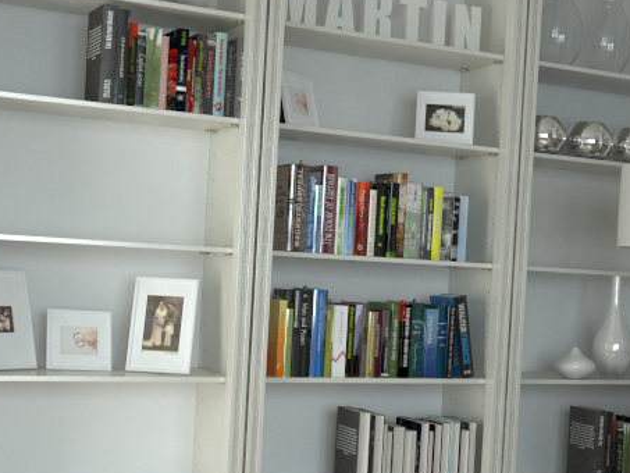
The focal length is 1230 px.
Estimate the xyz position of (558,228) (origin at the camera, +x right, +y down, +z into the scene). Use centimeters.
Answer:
(96, -3, 483)

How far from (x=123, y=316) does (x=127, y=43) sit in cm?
90

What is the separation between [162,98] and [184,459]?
123 cm

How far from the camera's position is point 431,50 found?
4.25 metres

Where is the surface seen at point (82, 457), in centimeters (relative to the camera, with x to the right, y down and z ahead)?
(-75, 72, 405)

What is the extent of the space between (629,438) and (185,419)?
1682mm

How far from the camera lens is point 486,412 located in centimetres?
429

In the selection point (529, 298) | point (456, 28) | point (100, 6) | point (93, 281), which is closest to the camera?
point (100, 6)

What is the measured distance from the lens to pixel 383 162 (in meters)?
4.51

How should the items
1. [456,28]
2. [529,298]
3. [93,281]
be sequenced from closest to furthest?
1. [93,281]
2. [456,28]
3. [529,298]

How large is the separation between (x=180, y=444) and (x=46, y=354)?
60 cm

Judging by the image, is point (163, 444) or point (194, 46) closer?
point (194, 46)

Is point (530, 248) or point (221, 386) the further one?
point (530, 248)

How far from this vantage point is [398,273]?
14.9 feet

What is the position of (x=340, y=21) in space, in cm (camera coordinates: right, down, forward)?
(9, -72, 419)

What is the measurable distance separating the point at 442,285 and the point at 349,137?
80 cm

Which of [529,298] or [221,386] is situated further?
[529,298]

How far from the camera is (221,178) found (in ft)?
13.5

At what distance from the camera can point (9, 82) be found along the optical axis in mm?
3957

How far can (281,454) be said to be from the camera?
14.2ft

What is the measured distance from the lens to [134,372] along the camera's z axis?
12.9 ft

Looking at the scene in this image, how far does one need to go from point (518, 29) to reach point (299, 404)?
5.00 feet

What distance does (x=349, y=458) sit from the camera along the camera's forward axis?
164 inches
